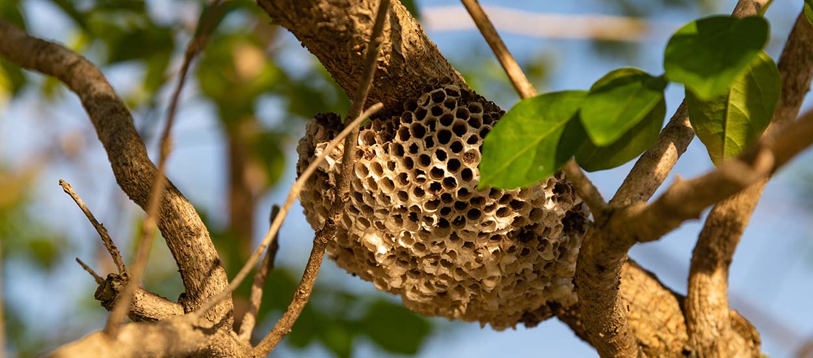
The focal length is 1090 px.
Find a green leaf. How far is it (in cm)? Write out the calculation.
Pixel: (737, 110)
Edges: (705, 144), (776, 65)
Size in the image = √((776 - 705)² + (144 - 65)²) = 106 px
Real size ≈ 4.0 cm
Depth = focal length · real size / size in the image = 1090 · 4.0 / 106 = 41.1 cm
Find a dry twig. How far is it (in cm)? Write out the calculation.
Pixel: (97, 228)
Edges: (61, 179), (126, 273)
Size in the image = √((126 - 61)² + (273 - 179)²) = 114 px
Real size ≈ 4.5 cm
Depth = focal length · real size / size in the image = 1090 · 4.5 / 114 = 43.0 cm
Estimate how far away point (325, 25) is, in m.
0.43
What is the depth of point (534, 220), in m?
0.47
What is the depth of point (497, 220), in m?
0.47
